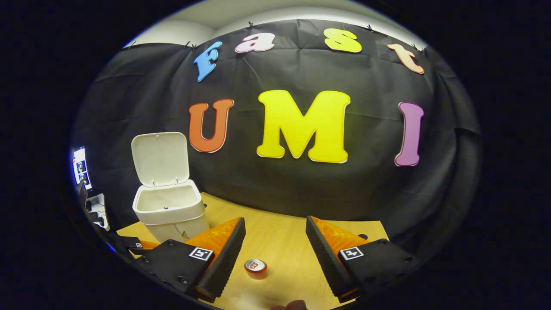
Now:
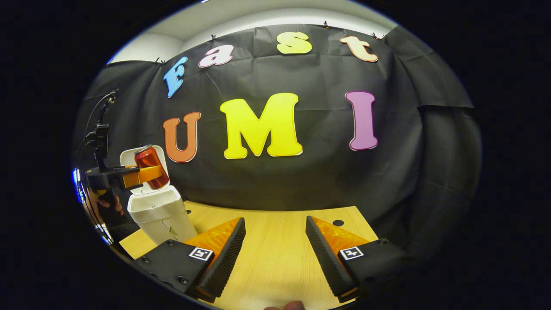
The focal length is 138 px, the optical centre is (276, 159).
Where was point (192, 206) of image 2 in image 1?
[209, 200]
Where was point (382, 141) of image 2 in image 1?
[421, 159]
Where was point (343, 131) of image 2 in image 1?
[391, 144]
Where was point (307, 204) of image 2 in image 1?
[335, 214]
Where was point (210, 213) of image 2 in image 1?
[228, 210]
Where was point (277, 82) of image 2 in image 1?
[326, 78]
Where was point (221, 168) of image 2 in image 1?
[250, 164]
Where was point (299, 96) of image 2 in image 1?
[351, 97]
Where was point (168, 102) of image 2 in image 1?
[197, 86]
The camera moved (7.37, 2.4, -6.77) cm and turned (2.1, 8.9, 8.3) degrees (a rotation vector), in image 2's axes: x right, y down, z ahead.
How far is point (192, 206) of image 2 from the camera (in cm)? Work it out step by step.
In image 1: (209, 200)
Lens distortion: too large to triangulate
Depth ≈ 70.7 cm
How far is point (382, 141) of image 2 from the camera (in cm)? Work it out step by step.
In image 1: (421, 159)
Lens distortion: too large to triangulate
Depth ≈ 51.5 cm
